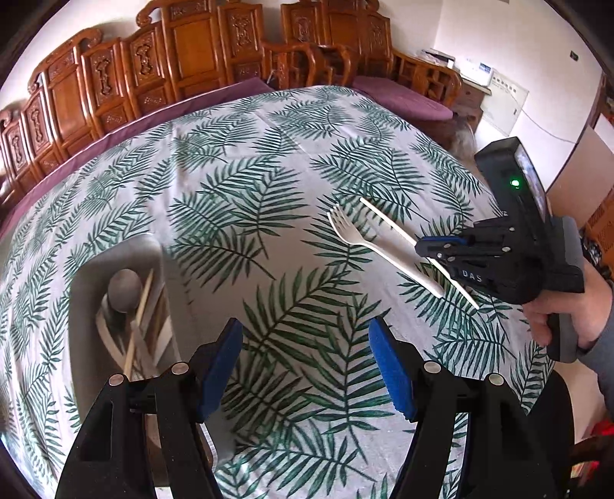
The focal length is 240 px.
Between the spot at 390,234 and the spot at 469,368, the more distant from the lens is the spot at 390,234.
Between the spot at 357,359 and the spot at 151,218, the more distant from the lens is the spot at 151,218.
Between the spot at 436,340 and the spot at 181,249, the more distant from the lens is the spot at 181,249.
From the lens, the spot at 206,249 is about 23.8 cm away.
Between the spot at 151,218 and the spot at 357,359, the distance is 29.5 cm.
